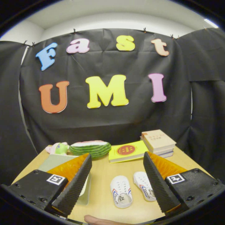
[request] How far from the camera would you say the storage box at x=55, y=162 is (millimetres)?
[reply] 380 mm.
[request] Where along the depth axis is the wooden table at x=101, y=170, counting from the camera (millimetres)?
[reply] 517 mm.
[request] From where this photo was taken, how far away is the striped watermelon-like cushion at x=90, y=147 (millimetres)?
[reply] 598 mm.
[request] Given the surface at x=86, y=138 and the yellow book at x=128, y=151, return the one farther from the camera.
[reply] The surface at x=86, y=138.
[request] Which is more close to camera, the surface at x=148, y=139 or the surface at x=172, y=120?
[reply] The surface at x=148, y=139.
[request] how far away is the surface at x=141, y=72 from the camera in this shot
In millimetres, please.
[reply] 806 mm.
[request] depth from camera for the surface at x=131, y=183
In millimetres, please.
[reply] 383 mm.
